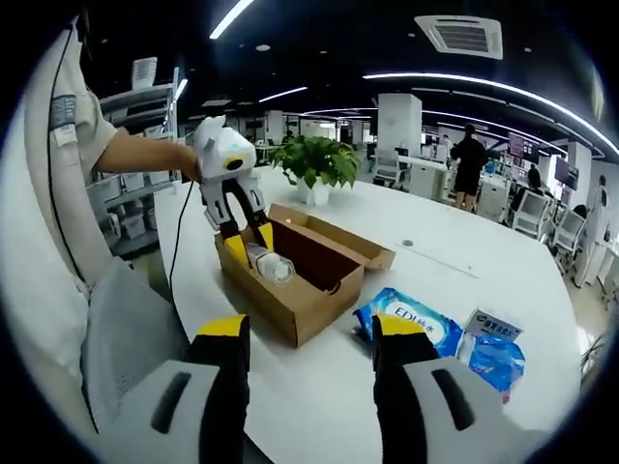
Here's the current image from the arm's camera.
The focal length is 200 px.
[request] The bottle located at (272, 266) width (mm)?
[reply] 30 millimetres
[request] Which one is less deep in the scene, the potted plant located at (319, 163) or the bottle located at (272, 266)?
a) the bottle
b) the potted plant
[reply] a
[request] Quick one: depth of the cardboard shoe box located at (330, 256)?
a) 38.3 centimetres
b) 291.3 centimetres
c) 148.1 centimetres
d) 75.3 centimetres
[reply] a
